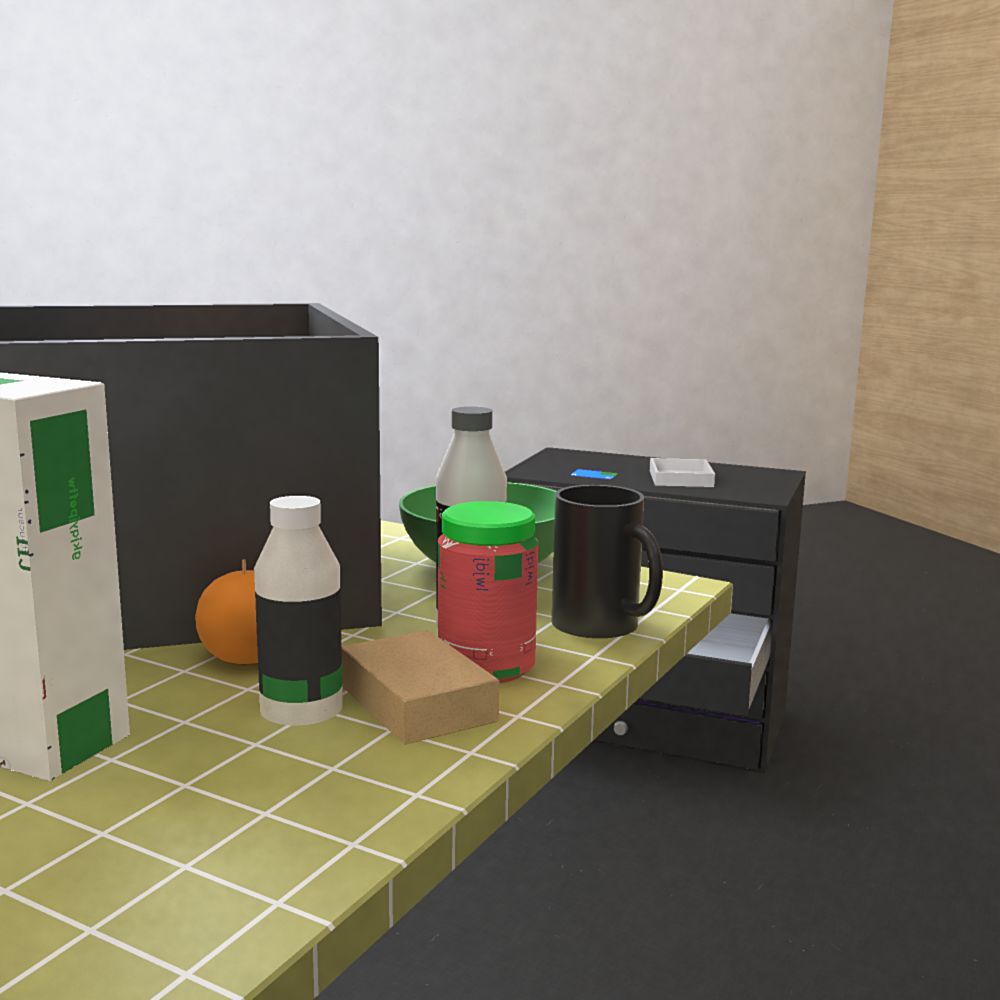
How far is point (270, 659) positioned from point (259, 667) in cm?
1.7

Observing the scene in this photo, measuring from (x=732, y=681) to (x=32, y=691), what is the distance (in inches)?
59.05

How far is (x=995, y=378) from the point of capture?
11.961 feet

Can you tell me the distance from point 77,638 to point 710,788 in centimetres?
172.6

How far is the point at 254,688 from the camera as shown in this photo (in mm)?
740

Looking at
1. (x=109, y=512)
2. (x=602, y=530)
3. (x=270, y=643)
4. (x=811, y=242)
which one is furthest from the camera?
(x=811, y=242)

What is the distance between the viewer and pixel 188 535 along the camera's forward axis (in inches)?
31.27

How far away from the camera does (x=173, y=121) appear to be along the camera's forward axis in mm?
3047

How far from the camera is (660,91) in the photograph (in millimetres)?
3620

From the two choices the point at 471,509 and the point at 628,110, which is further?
the point at 628,110

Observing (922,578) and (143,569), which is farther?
(922,578)

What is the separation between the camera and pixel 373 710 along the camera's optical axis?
701 millimetres

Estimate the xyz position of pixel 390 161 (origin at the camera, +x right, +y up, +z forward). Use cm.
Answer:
(-32.5, 100.3, 331.5)

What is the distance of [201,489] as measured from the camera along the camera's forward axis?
0.789m

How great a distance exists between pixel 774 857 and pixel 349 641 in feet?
4.418

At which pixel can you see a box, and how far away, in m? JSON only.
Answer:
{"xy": [419, 686], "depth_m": 0.678}

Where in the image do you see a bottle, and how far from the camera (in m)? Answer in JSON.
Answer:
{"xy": [298, 617], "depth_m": 0.671}

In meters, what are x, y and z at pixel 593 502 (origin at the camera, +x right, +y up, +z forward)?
(0.073, -0.002, 0.877)

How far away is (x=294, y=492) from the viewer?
0.809m
